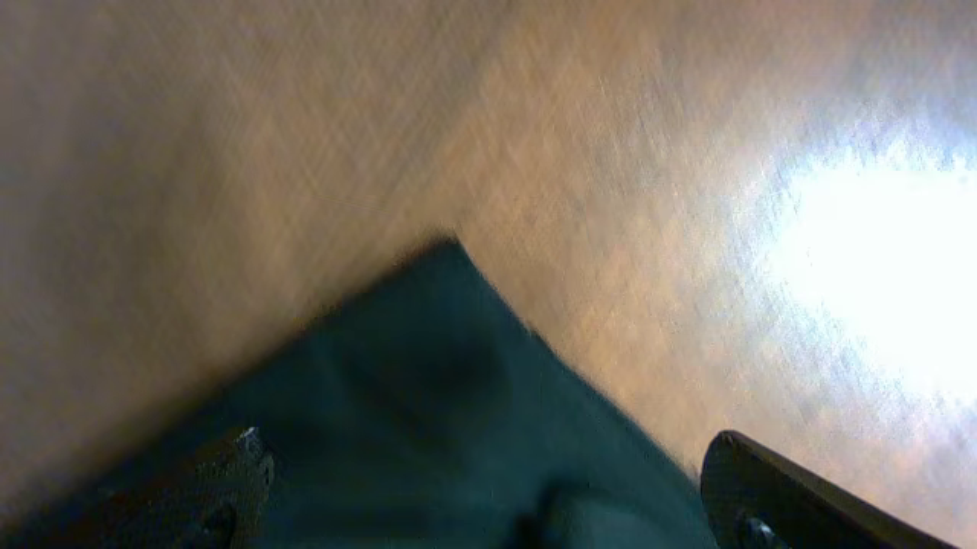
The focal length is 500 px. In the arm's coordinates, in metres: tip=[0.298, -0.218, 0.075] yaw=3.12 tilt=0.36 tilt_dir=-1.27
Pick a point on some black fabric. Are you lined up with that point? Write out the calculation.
Black fabric: at (422, 412)
Going straight down, the gripper lands at: (512, 350)
Offset right in the image ≈ -0.032 m
Offset up in the image ≈ -0.025 m
Image right, in the arm's axes = (cos(yaw), sin(yaw)) = (cos(3.12), sin(3.12)) = (-1.000, 0.022)
Image up, in the arm's axes = (-sin(yaw), cos(yaw)) = (-0.022, -1.000)
Move = offset right × image right + offset up × image up = -0.032 × (-1.000, 0.022) + (-0.025) × (-0.022, -1.000) = (0.033, 0.024) m
Goal = tip + move = (0.298, -0.218) + (0.033, 0.024) = (0.331, -0.194) m
Length of the move = √(0.033² + 0.024²) = 0.041 m
Lined up (within 0.02 m)? 0.041 ≥ 0.02, so no
